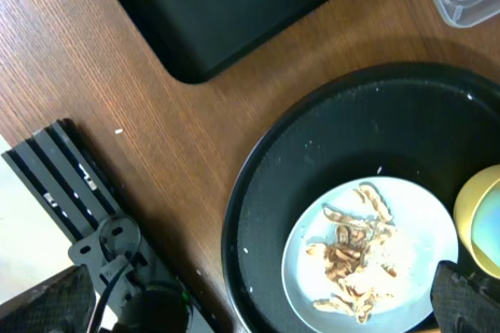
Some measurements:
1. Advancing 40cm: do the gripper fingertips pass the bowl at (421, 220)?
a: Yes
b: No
a
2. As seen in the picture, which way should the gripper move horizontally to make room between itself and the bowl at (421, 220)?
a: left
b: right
a
